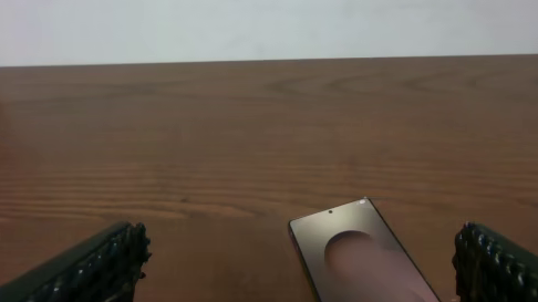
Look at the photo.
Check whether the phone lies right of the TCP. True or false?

true

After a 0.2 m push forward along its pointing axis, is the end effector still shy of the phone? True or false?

false

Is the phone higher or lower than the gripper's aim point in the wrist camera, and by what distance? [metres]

down: 0.145 m

